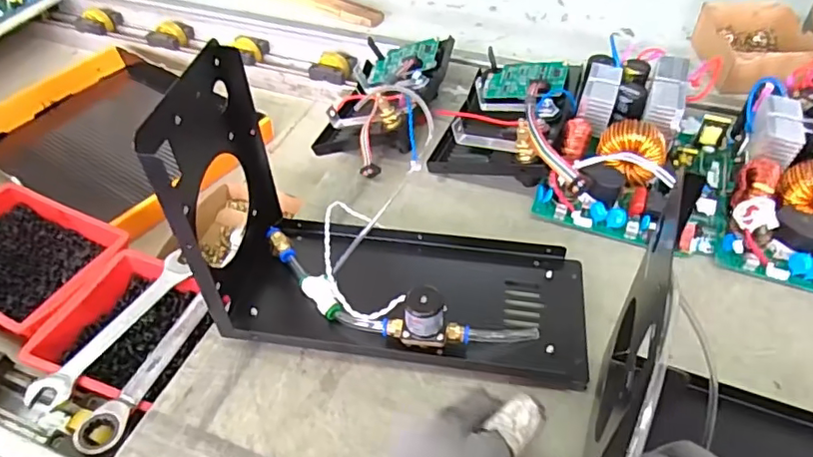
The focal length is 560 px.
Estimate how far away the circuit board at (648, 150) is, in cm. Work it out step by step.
Edge pixels: (687, 62), (553, 219)
Physical size ~ 21.1 cm
Size in the image = sqrt((687 - 553)**2 + (219 - 62)**2) = 206 px
Distance from the camera = focal length * physical size / size in the image = 560 * 21.1 / 206 = 57.4 cm
